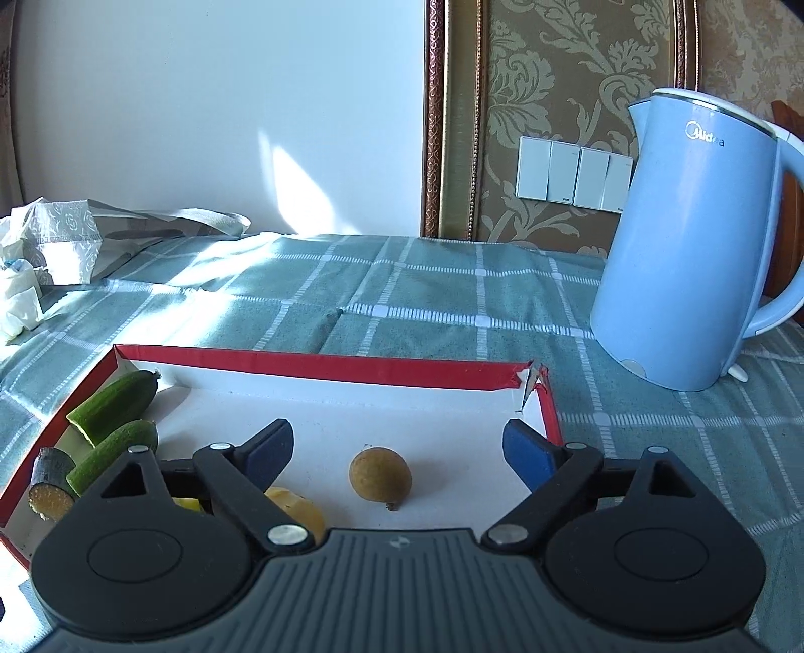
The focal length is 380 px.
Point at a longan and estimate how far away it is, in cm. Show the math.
Location: (381, 477)
Opposite edges: (350, 463), (411, 487)
Span in the image = sqrt((411 - 350)**2 + (487 - 463)**2) = 66 px
Physical span ~ 3.2 cm
Depth = focal length * physical span / span in the image = 380 * 3.2 / 66 = 18.4 cm
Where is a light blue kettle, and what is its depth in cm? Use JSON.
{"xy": [689, 251], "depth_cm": 21.3}
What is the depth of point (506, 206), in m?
0.51
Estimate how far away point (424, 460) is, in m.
0.20
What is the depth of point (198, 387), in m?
0.25
